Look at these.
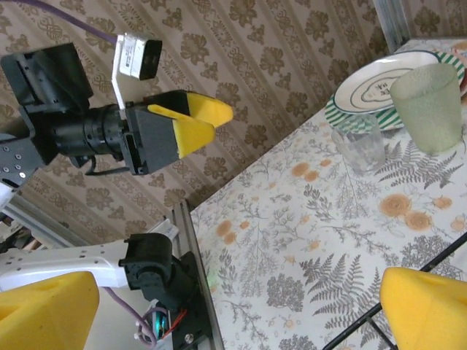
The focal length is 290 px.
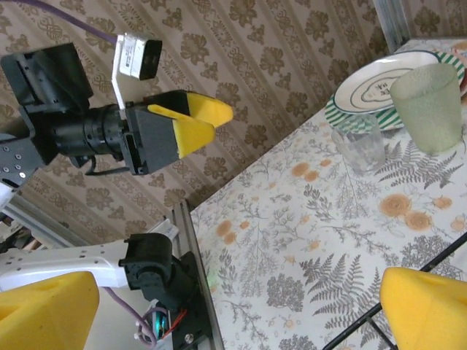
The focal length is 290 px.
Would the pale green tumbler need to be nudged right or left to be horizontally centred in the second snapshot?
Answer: left
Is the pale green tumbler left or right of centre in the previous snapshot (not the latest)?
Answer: right
